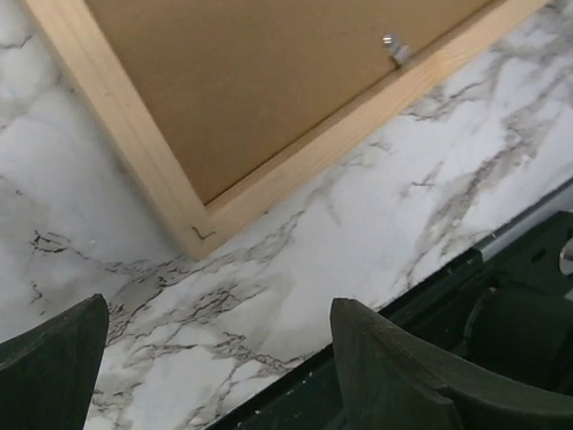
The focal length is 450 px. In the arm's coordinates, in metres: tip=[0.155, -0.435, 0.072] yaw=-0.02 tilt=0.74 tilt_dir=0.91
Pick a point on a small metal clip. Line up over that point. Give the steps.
Small metal clip: pixel (397, 50)
Going straight down, the gripper lands at: (165, 263)
Error right in the image ≈ 0.111 m
Error up in the image ≈ 0.089 m
Image right, in the arm's axes = (cos(yaw), sin(yaw)) = (cos(-0.02), sin(-0.02)) = (1.000, -0.020)
Image up, in the arm's axes = (-sin(yaw), cos(yaw)) = (0.020, 1.000)
Move = error right · image right + error up · image up = 0.111 · (1.000, -0.020) + 0.089 · (0.020, 1.000) = (0.113, 0.087) m
Target = tip + move = (0.155, -0.435) + (0.113, 0.087) = (0.268, -0.348) m
Length of the move = √(0.113² + 0.087²) = 0.143 m
Lined up before the move (within 0.02 m)? 0.143 ≥ 0.02, so no
